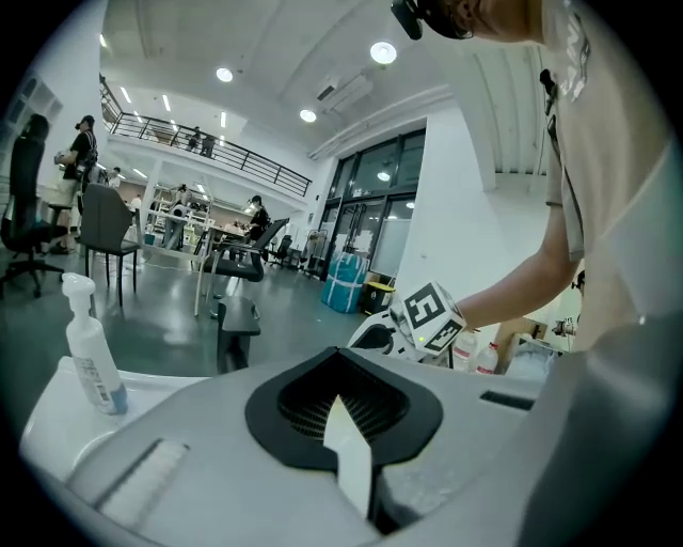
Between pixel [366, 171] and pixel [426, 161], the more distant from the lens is pixel [366, 171].
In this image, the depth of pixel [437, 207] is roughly 2.4 m.
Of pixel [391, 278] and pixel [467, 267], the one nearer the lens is pixel [467, 267].
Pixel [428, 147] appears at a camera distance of 2.5 m.
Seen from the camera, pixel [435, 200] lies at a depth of 2.4 m.
